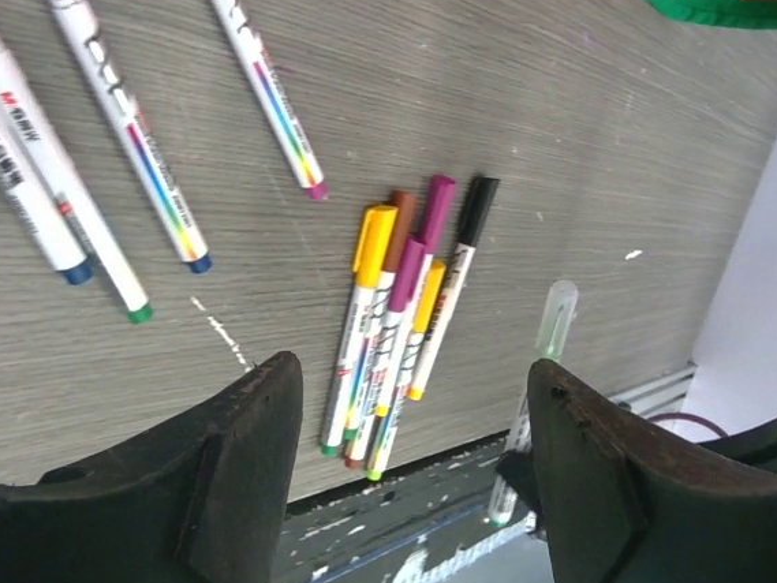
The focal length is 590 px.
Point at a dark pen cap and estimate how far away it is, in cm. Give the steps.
Position in the image: (484, 185)
Edges: (463, 243), (486, 177)
Span in pixels = √((486 − 463)² + (243 − 177)²) = 70 px
Physical span ≈ 3.9 cm
Distance = focal length × physical span ÷ span in pixels = 590 × 3.9 ÷ 70 = 32.9 cm
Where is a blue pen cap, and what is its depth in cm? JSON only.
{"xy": [78, 273], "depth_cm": 19.9}
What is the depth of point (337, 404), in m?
0.316
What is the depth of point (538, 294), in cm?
43.5
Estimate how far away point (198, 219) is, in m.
0.232
